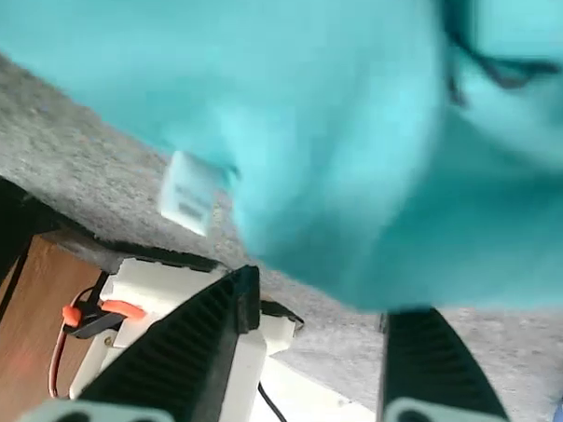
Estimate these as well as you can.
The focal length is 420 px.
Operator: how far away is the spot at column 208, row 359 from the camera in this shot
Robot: Depth: 92 mm.
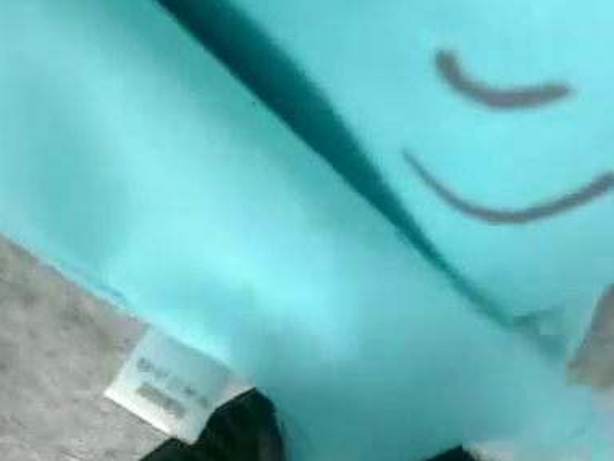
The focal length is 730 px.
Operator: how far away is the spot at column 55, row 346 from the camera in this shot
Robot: Depth: 152 mm.
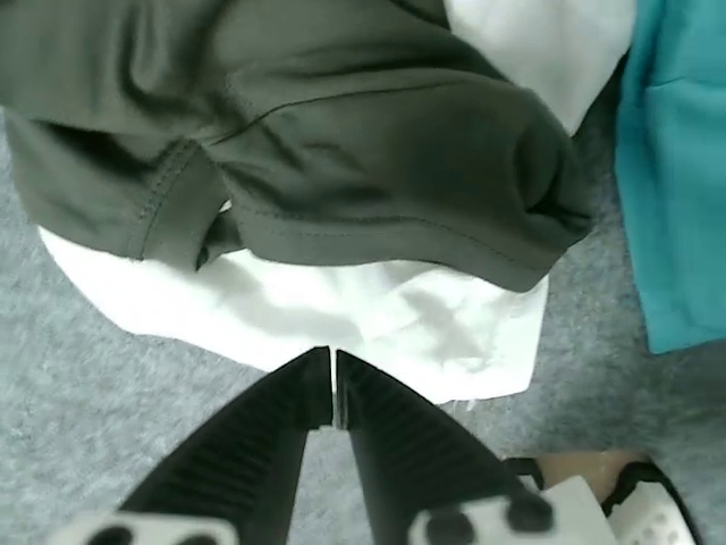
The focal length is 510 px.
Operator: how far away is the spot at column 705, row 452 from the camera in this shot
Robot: Depth: 224 mm.
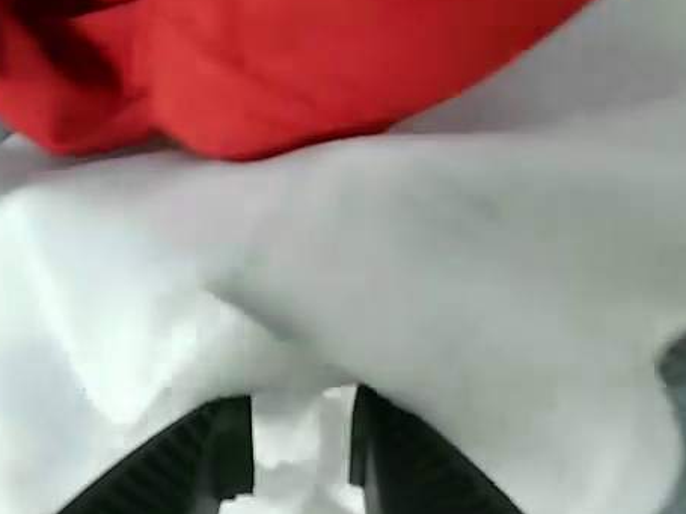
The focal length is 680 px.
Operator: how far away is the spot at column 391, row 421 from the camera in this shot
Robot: Depth: 120 mm.
